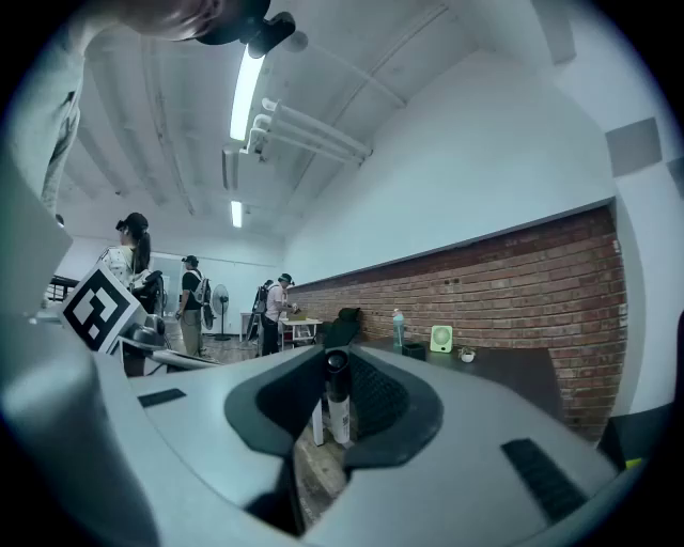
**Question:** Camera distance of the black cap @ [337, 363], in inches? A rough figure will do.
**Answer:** 4 in

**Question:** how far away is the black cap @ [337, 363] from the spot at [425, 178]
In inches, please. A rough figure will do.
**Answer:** 57 in

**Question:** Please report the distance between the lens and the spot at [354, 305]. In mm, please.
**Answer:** 1996 mm

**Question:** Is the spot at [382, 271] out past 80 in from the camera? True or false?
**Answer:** false

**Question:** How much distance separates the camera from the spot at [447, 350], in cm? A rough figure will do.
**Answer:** 83 cm

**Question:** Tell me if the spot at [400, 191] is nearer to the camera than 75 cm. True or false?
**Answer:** false

